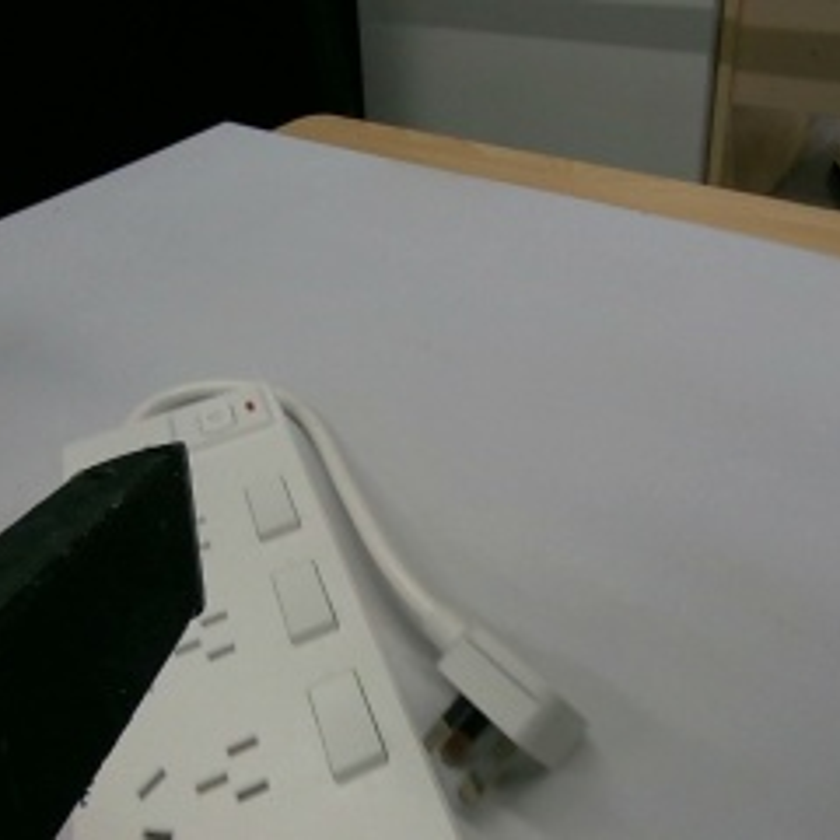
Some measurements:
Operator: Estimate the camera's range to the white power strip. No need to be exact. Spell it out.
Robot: Twenty centimetres.
